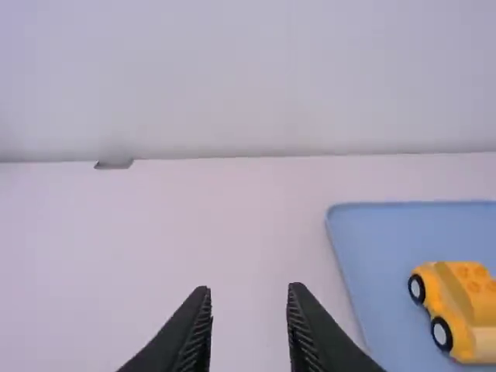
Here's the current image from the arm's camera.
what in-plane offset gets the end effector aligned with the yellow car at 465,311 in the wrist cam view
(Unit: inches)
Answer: 7.3 right, then 5.3 down
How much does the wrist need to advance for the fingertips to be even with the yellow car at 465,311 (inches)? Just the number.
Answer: 4.7
